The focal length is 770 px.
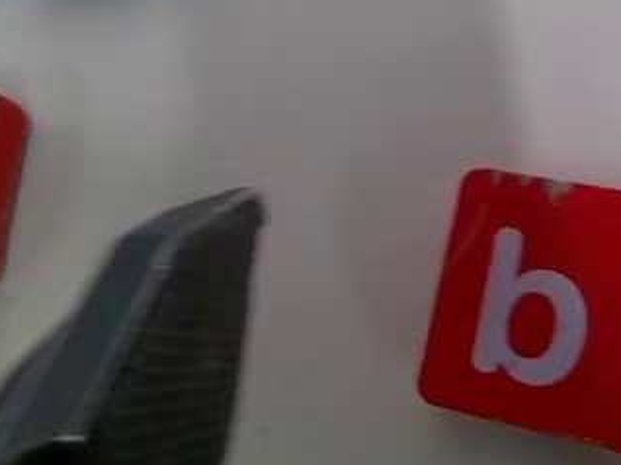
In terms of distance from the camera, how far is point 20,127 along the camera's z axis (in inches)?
5.30

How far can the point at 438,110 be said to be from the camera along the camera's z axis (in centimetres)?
11.5

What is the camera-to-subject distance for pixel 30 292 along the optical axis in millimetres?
128

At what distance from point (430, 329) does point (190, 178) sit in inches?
1.93

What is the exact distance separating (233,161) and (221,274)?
4.0cm

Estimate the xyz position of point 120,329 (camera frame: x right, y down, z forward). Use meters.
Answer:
(-0.016, 0.008, 0.070)

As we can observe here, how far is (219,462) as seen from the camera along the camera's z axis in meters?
0.083

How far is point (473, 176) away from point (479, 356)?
2.3 cm

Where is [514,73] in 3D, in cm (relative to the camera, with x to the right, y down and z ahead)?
(3.1, -2.4, 11.3)

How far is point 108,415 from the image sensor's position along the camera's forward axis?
0.214 feet

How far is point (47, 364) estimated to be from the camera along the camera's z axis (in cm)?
6.9

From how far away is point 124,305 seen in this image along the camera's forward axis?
0.237ft

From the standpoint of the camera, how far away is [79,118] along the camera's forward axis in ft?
0.438

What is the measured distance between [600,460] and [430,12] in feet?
0.232

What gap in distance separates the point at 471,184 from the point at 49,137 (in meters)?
0.074

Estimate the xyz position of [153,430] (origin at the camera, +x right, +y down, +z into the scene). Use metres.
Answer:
(-0.013, 0.017, 0.070)

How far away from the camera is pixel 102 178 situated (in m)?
0.130

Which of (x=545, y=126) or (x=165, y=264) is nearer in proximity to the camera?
(x=165, y=264)
